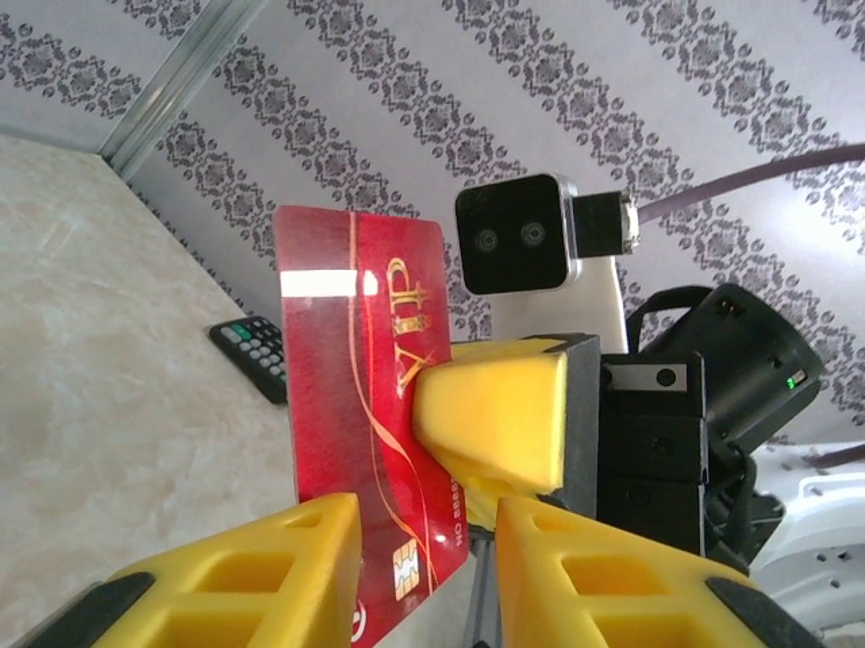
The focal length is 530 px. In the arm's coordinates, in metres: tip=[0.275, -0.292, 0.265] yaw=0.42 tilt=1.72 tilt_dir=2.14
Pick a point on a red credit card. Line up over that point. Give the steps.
Red credit card: at (354, 407)
Where the gripper would land: below the image
Gap right in the image ≈ -0.022 m
Gap up in the image ≈ 0.011 m
Image right, in the arm's axes = (cos(yaw), sin(yaw)) = (cos(0.42), sin(0.42)) = (0.913, 0.408)
Image up, in the arm's axes = (-sin(yaw), cos(yaw)) = (-0.408, 0.913)
Move = gap right × image right + gap up × image up = -0.022 × (0.913, 0.408) + 0.011 × (-0.408, 0.913) = (-0.025, 0.001) m
Goal = tip + move = (0.275, -0.292) + (-0.025, 0.001) = (0.250, -0.291) m
Distance to move = √((-0.025)² + 0.001²) = 0.025 m
Lined up before moving (within 0.02 m)? 0.025 ≥ 0.02, so no
